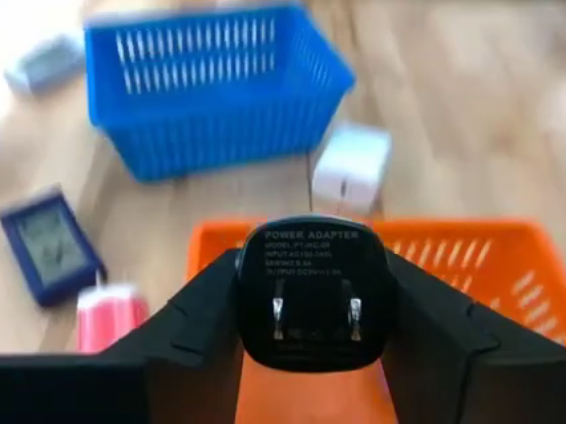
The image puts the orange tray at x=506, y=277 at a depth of 187 millimeters.
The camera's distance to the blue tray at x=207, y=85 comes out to 338 millimeters.
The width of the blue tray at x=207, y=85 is 151 millimeters.
